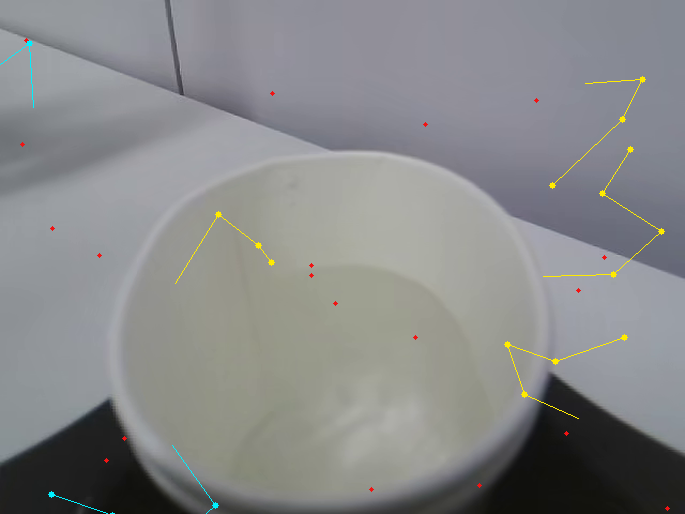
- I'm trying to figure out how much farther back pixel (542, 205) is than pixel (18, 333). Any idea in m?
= 0.093
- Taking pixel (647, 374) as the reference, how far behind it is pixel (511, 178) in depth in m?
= 0.117
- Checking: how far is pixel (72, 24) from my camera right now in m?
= 0.491
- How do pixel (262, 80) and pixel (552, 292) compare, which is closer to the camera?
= pixel (552, 292)
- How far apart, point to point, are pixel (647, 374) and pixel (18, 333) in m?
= 0.231
